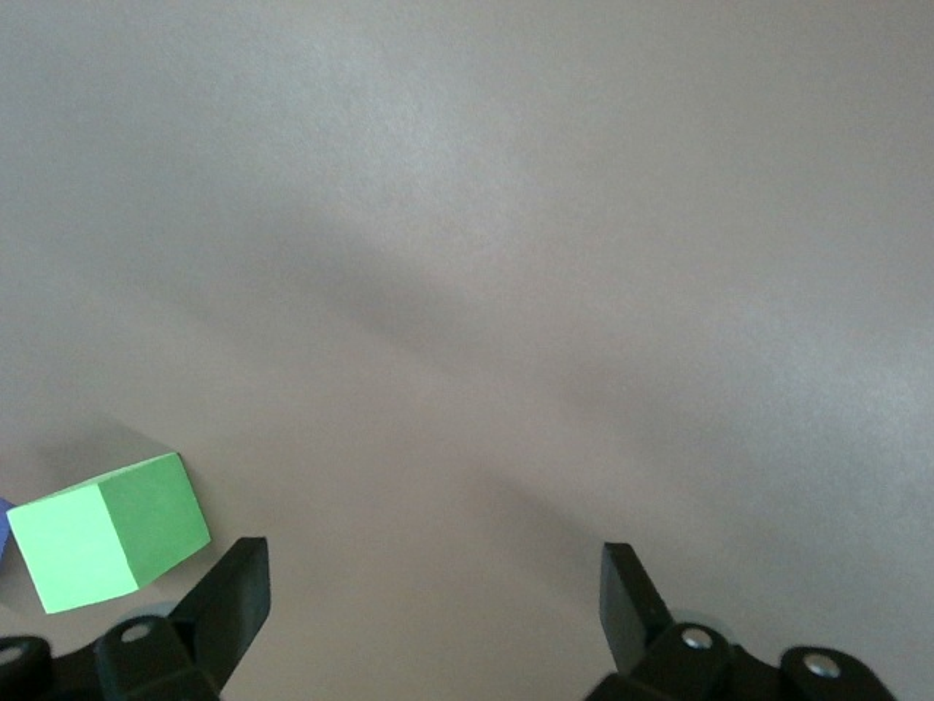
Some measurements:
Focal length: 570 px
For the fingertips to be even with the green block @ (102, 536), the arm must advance 118 mm.
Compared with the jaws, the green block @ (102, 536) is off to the left.
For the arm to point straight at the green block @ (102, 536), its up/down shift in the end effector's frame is 40 mm down.
